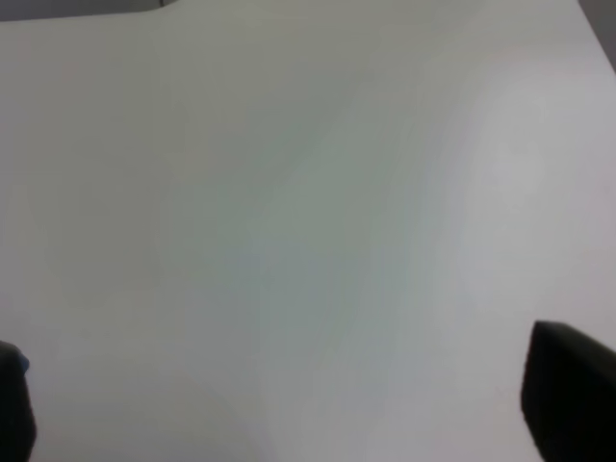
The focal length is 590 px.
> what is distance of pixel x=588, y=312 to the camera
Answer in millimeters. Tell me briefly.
Pixel x=588, y=312 sits about 401 mm away.
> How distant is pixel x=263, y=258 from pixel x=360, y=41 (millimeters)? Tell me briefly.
Just about 253 mm.
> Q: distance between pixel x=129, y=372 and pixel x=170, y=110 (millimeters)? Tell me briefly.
I get 243 mm.
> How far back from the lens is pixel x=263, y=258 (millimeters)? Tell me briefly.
Depth: 432 mm.
